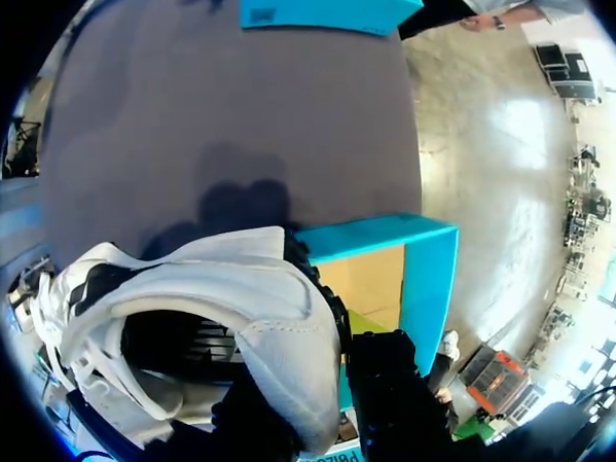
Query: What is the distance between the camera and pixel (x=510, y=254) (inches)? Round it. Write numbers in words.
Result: seventy-two inches
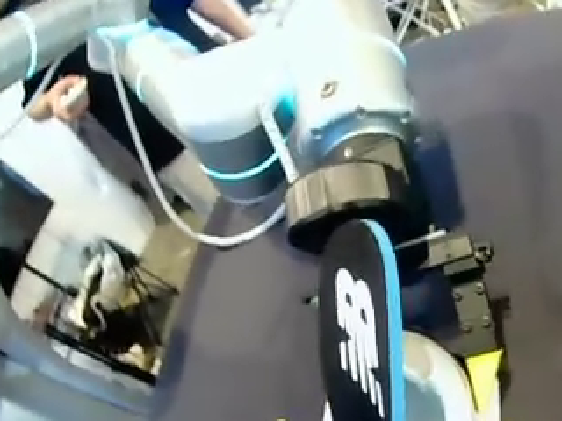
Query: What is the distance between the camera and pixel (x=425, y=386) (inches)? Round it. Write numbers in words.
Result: six inches
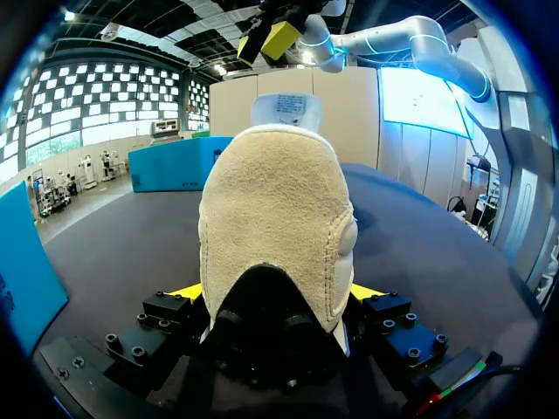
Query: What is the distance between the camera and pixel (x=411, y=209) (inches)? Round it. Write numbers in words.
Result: thirteen inches
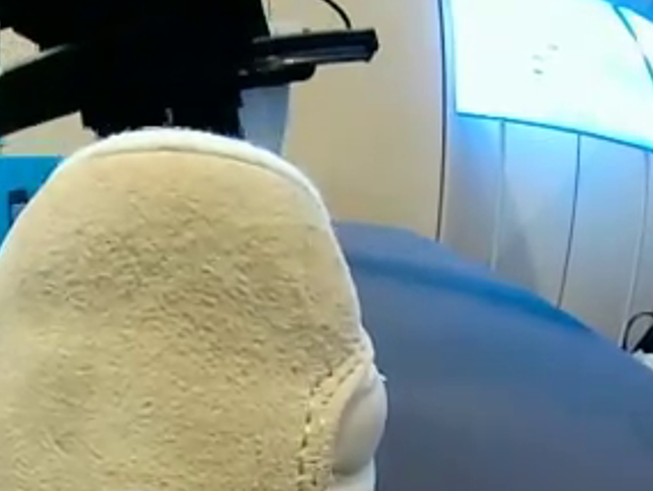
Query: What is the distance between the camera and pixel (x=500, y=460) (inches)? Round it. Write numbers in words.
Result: nine inches
